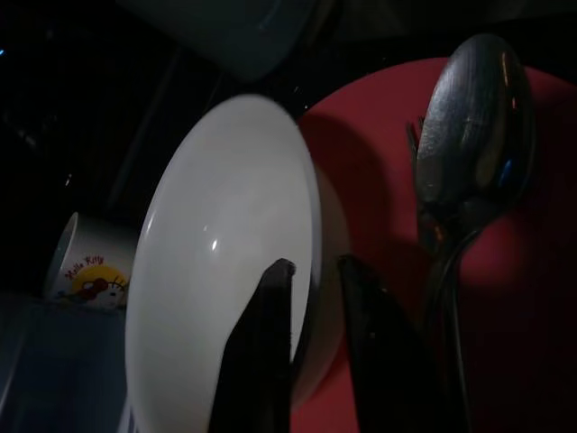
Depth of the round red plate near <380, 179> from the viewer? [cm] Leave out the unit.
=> 15.6
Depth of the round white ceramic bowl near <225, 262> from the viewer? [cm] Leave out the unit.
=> 19.9
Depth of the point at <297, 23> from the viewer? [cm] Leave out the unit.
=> 28.9
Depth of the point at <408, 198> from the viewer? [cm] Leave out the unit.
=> 14.2
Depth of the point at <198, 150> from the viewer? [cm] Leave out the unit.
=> 18.7
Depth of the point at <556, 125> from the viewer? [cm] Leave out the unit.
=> 11.0
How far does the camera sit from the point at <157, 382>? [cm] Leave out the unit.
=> 17.1
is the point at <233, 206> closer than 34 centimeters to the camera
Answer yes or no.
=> Yes
